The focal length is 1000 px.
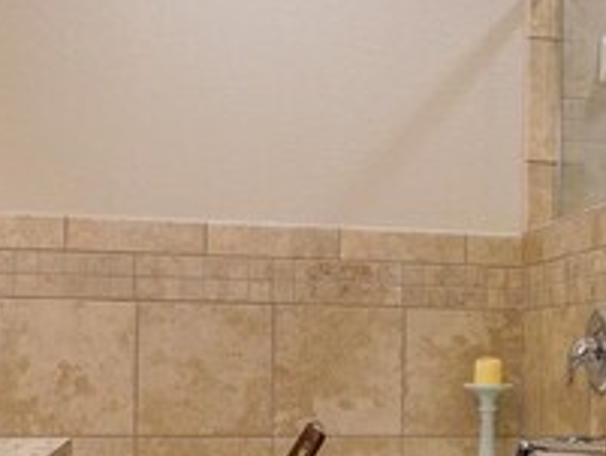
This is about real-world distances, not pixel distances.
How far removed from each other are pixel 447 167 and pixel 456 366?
0.50 meters

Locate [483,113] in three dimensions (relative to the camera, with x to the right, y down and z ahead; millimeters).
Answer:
(464, -287, 2540)

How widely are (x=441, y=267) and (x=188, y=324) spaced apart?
0.63 metres

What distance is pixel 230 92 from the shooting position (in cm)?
250

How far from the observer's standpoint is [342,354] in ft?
7.95

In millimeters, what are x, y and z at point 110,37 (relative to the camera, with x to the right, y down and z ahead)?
(-439, -435, 2498)

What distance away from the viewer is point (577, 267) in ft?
7.04

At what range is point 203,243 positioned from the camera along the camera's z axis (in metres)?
2.43

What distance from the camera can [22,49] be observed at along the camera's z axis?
2481 mm

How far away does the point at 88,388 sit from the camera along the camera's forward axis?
2365mm

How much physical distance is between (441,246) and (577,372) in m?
0.53

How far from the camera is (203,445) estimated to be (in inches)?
93.1

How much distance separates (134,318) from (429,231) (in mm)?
742

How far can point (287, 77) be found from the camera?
251 cm

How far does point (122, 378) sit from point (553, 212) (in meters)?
1.12

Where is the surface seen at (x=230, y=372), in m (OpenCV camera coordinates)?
(-0.17, 0.35, 2.39)

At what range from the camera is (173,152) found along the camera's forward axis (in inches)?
97.4

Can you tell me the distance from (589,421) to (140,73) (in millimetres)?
1324
